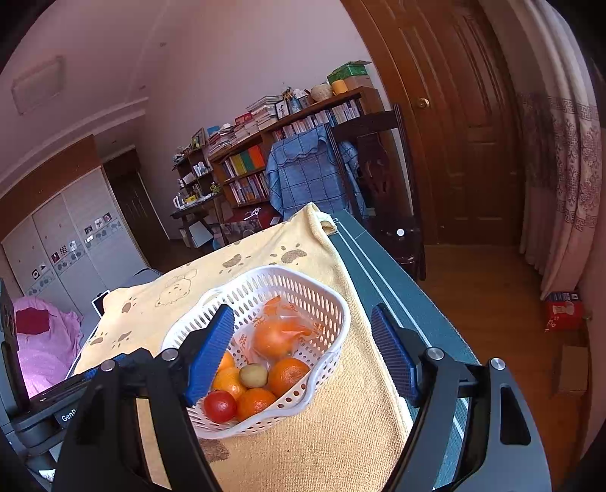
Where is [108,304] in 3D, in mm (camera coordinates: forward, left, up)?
(480, 544, -160)

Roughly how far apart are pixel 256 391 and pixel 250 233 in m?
1.57

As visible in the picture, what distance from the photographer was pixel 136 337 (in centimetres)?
32.9

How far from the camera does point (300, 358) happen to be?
213 mm

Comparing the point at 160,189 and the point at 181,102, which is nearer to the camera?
the point at 181,102

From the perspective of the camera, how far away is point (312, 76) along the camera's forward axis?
1.21 metres

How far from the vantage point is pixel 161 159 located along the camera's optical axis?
3.27 meters

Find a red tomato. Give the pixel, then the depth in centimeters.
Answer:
[221, 406], 14.7 centimeters

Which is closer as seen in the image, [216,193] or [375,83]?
[375,83]

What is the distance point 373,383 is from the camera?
6.65 inches

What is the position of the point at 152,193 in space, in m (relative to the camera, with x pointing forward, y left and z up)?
(4.390, 3.317, 1.227)

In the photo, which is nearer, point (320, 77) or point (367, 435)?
point (367, 435)

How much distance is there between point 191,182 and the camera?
2671mm

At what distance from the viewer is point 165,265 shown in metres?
3.33

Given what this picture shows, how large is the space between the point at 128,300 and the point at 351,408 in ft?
1.94

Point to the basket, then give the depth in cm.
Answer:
(288,271), 23.7 cm

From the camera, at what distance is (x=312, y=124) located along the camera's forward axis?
1.32 m

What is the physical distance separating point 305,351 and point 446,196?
140.5 centimetres

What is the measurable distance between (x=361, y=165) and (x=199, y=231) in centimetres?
270.3
